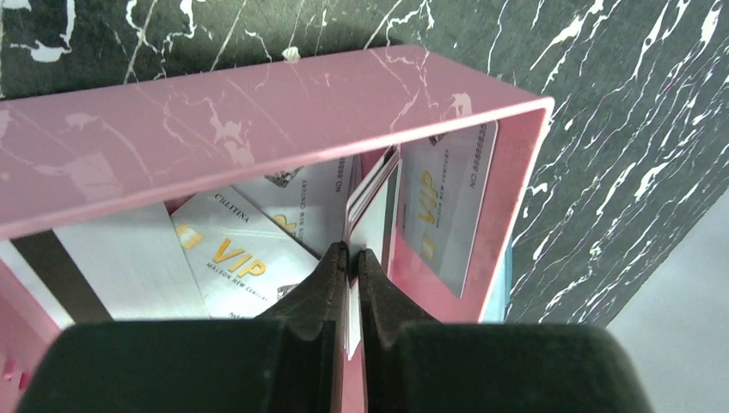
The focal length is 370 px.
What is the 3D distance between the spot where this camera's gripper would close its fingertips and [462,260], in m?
0.05

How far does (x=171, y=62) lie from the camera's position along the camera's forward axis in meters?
0.12

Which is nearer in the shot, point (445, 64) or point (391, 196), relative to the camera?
point (445, 64)

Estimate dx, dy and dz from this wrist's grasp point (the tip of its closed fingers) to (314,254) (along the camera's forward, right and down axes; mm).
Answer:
(32, -19, 4)

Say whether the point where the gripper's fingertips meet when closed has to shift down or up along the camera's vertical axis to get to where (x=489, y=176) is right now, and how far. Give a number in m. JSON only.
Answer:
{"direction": "up", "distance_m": 0.029}

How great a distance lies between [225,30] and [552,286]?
382mm

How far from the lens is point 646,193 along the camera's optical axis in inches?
14.15

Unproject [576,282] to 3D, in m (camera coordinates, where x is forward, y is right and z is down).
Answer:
(0.409, 0.242, 0.080)

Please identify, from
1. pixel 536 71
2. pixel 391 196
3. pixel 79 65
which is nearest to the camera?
pixel 79 65

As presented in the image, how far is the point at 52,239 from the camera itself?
0.412 ft

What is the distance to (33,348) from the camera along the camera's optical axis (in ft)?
0.42

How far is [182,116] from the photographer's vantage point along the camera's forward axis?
9.9cm

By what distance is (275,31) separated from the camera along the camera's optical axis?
0.13 m

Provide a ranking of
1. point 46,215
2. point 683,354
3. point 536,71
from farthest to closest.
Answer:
point 683,354 → point 536,71 → point 46,215

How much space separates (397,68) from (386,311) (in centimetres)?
8.4

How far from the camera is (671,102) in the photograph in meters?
0.28

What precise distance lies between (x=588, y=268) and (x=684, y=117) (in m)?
0.17

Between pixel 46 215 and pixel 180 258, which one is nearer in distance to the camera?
pixel 46 215

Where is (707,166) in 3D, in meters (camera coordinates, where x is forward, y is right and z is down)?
(0.393, 0.374, -0.047)

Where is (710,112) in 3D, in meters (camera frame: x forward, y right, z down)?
(0.323, 0.310, -0.086)

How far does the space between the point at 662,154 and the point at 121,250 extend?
0.41 m

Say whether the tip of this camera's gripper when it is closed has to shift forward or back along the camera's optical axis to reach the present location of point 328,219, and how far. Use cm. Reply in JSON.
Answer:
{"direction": "forward", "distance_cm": 2.6}

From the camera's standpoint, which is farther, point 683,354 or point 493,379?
point 683,354

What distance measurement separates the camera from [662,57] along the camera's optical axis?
0.794 feet

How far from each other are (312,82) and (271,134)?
1.41 inches

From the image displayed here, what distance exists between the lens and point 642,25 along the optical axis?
0.705 ft

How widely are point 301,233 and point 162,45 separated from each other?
0.09 meters
